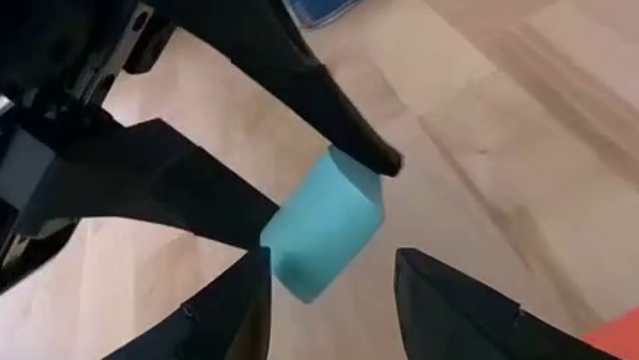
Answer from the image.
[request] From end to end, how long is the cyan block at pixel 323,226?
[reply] It's 1.4in long.
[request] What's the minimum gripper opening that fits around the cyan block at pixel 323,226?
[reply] That'd be about 0.9in.
